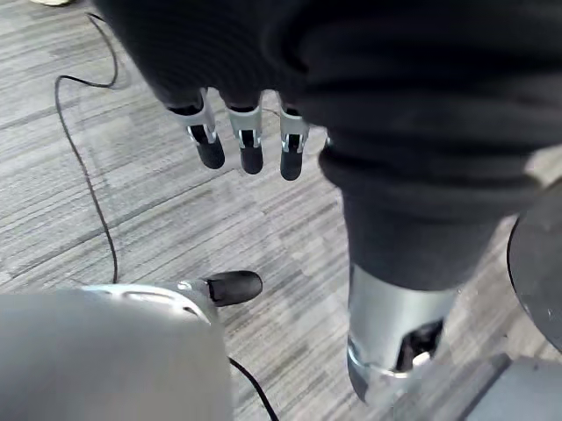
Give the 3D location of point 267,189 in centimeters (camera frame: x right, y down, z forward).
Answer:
(-4.7, -6.9, 63.0)

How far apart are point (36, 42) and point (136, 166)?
1.264 ft

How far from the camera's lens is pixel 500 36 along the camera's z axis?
0.115ft

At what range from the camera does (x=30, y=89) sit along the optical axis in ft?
1.884

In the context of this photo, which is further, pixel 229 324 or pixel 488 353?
pixel 488 353

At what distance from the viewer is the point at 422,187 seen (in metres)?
0.049

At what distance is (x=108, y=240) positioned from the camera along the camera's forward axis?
529 millimetres

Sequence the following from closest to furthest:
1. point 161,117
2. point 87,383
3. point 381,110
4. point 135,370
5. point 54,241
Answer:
point 381,110, point 87,383, point 135,370, point 54,241, point 161,117

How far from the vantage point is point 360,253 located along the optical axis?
0.229 ft

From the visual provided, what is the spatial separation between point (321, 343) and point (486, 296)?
1.536 feet

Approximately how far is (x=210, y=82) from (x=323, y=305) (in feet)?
1.899

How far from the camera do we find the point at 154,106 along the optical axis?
624 millimetres

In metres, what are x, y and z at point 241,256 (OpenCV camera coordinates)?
(-0.099, 0.083, 0.577)

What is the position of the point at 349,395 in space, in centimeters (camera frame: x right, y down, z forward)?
(13.1, 36.7, 55.2)

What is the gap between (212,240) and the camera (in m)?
0.572

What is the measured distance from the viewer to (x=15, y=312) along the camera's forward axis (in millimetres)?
116

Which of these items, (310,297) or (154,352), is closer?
(154,352)

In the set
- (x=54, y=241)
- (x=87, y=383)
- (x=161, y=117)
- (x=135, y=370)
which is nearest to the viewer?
(x=87, y=383)

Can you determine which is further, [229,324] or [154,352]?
[229,324]

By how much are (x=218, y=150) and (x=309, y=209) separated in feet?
1.609

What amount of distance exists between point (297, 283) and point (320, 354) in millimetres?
152

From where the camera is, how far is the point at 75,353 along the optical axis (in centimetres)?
12.1

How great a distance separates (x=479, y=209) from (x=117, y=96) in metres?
0.759
